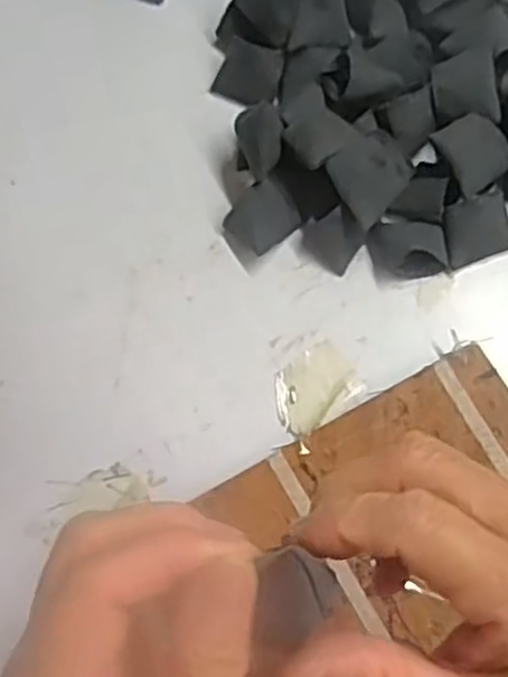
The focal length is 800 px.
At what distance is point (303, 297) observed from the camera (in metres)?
0.50

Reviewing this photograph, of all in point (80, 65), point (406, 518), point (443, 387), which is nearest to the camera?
point (406, 518)

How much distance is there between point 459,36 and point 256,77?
12.8cm

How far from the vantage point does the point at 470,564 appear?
7.44 inches

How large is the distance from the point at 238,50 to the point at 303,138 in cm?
9.1

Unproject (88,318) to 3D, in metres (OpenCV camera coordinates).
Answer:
(-0.100, -0.011, 0.500)

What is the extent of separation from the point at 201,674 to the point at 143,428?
0.30m

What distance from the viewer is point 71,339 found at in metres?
0.50

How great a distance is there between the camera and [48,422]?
477 mm

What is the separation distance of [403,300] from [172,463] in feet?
0.56

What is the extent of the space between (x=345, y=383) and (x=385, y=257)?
85 mm

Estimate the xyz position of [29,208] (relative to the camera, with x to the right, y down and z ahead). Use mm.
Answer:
(-142, -80, 534)

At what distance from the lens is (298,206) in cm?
50.9

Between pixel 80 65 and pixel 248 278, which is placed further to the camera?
pixel 80 65

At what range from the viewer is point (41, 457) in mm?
469

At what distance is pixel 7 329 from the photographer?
1.646ft

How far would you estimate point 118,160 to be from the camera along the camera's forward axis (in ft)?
1.77

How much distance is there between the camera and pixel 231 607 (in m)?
0.19

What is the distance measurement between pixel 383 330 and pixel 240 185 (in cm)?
13.3

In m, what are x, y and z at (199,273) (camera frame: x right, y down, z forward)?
(-0.033, -0.038, 0.507)

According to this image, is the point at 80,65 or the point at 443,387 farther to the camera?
the point at 80,65

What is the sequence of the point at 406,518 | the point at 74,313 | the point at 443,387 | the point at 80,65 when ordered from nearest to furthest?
1. the point at 406,518
2. the point at 443,387
3. the point at 74,313
4. the point at 80,65

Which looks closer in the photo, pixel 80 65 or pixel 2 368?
pixel 2 368
